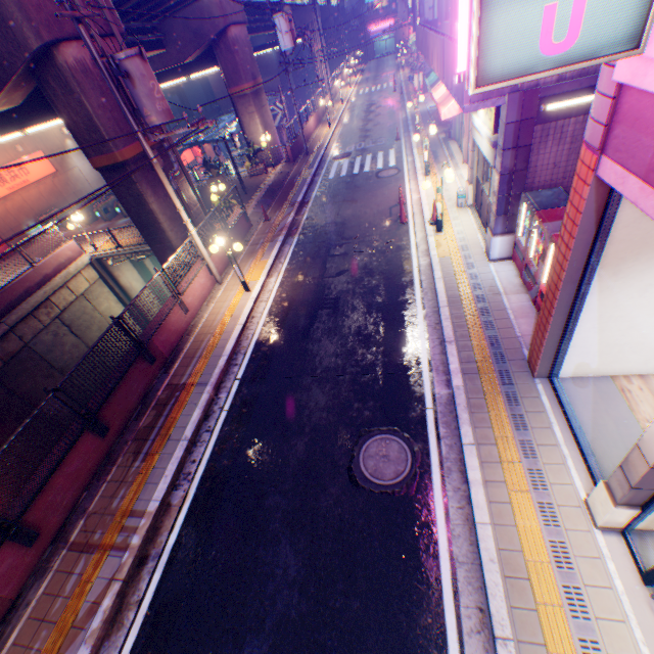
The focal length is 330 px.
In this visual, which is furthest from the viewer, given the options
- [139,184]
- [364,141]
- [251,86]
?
[364,141]

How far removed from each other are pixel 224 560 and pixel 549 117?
11756 millimetres

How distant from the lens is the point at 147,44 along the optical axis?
18422 millimetres

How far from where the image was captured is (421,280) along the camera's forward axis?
10703mm

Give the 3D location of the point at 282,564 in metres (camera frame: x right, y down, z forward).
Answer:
(-0.78, 4.19, 5.77)

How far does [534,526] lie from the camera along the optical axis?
5.15 m

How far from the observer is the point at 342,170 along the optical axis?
68.3ft

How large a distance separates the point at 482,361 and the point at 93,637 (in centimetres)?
898

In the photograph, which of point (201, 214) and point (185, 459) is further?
point (201, 214)

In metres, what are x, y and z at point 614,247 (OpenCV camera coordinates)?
(4.29, -1.18, 4.88)

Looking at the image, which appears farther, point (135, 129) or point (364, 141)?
point (364, 141)

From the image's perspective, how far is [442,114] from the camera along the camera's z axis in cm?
1412

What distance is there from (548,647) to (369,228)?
13120 mm

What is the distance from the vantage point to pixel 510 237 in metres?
9.59

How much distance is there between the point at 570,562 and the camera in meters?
4.76

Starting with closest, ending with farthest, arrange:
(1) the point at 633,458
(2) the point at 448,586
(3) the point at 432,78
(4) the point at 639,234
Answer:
(1) the point at 633,458
(4) the point at 639,234
(2) the point at 448,586
(3) the point at 432,78

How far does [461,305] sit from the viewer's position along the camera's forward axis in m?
9.15

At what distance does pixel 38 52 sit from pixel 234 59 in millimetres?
14480

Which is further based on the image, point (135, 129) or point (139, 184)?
point (139, 184)

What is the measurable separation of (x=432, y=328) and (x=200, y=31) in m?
22.5

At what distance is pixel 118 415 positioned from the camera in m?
8.52

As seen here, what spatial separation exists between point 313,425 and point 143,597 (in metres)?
4.32

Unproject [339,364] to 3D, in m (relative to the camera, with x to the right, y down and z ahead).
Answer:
(0.35, 1.01, 8.89)
